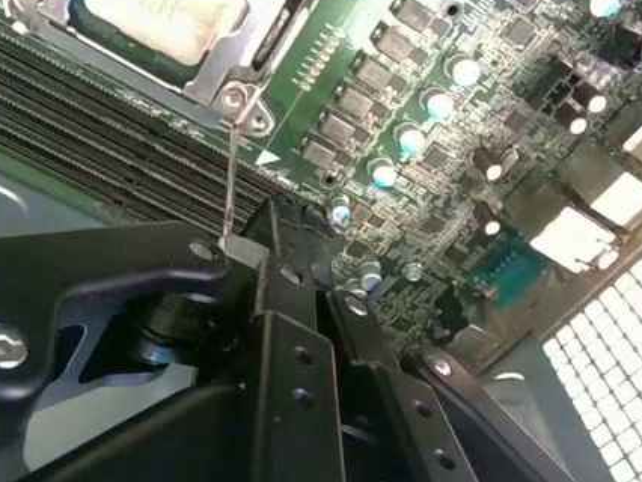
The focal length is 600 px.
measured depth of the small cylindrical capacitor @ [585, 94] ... 18.3 cm
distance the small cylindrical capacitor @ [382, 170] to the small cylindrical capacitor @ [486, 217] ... 4.2 cm
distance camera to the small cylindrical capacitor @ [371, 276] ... 22.5 cm
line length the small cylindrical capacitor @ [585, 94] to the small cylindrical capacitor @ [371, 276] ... 9.1 cm
